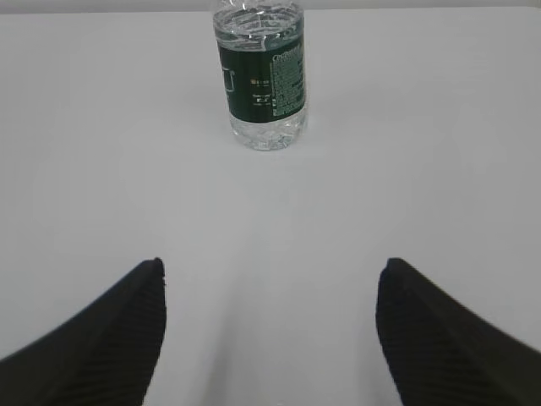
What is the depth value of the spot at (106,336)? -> 8.1 cm
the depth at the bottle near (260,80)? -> 27.5 cm
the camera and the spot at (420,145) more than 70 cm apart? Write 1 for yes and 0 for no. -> 0
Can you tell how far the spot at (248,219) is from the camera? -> 26.6 cm
